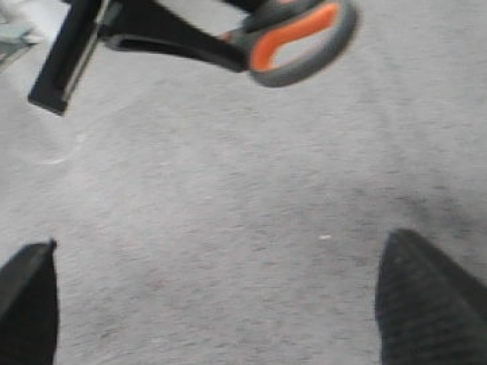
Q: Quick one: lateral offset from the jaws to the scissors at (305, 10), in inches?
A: right 1.8 in
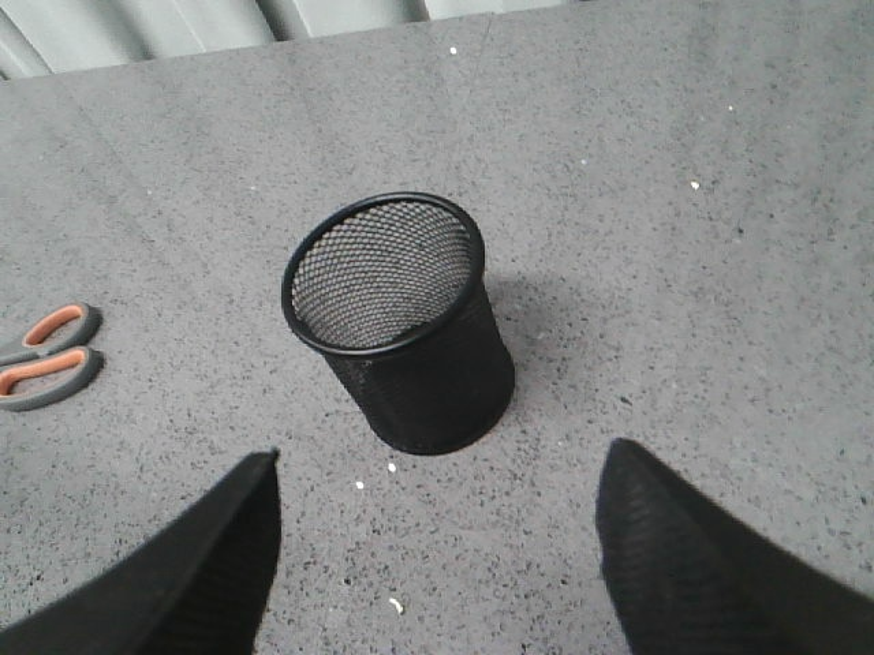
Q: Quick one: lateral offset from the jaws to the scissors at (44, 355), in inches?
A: left 10.1 in
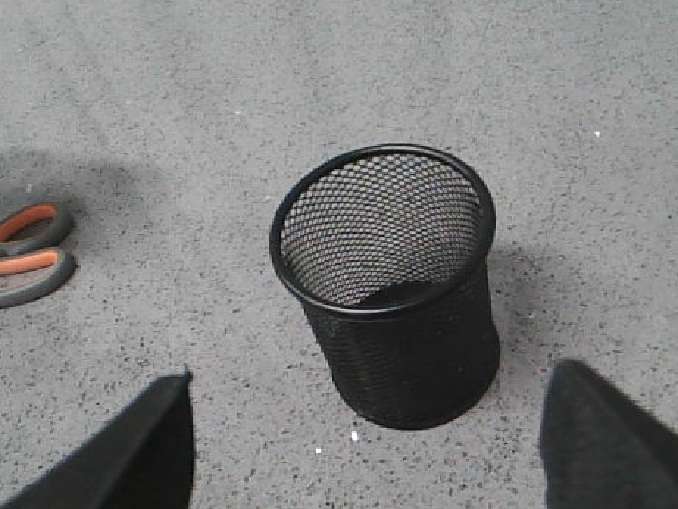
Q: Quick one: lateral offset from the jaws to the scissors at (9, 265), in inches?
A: left 8.3 in
